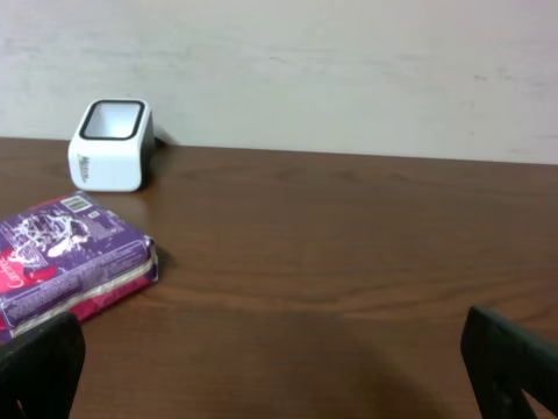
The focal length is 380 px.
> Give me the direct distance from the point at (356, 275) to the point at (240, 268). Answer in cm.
11.3
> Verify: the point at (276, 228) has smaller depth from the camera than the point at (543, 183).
yes
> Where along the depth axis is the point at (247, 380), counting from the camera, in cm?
26.5
